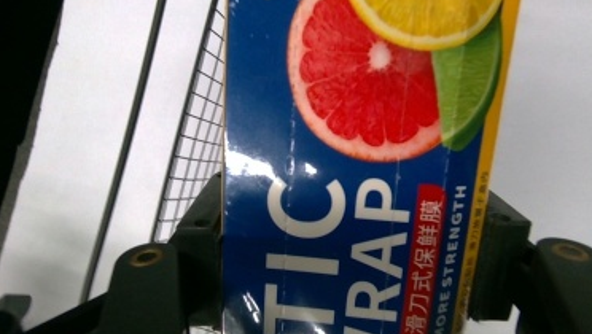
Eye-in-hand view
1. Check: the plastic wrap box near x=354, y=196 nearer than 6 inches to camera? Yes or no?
yes
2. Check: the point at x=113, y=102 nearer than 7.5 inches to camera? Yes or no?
no
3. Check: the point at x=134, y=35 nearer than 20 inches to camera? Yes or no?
yes
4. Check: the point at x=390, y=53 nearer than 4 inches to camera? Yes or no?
yes
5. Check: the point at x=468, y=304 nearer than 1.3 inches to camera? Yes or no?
no
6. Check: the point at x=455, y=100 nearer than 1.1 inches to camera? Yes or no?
no
